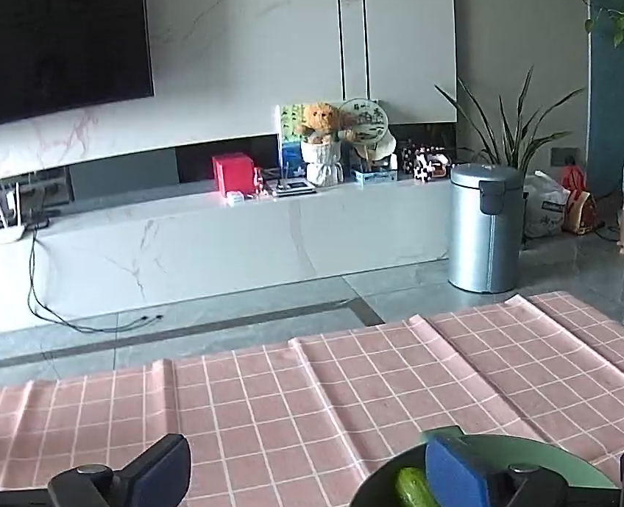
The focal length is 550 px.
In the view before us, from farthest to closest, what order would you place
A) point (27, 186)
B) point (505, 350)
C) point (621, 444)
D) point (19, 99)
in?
point (27, 186) → point (19, 99) → point (505, 350) → point (621, 444)

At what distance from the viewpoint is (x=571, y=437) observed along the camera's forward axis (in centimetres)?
46.7

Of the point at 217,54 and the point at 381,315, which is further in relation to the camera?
the point at 217,54

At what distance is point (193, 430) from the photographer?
1.720 ft

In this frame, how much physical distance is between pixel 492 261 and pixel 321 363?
121.7 cm

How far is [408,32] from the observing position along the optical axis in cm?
199.5

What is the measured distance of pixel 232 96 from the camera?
6.207ft

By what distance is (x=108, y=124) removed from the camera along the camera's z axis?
179.4 cm

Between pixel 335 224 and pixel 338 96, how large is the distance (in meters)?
0.503

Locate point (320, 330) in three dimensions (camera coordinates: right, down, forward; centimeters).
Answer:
(2.4, 21.9, 157.1)

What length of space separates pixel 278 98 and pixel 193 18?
0.428 m

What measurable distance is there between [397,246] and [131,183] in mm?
994

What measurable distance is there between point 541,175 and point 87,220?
1.841 meters

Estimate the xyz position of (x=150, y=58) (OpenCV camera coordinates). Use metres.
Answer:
(-0.523, -0.650, 1.673)

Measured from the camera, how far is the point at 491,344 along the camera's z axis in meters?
0.650

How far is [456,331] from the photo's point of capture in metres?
0.687

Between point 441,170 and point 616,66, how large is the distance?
121.7 centimetres

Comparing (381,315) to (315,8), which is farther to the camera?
(315,8)

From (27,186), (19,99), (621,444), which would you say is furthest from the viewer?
(27,186)

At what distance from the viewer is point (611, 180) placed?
8.162 ft

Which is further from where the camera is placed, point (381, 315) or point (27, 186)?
point (27, 186)

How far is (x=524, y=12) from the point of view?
6.933 feet

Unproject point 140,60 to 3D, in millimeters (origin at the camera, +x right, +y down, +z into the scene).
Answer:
(-556, -642, 1664)
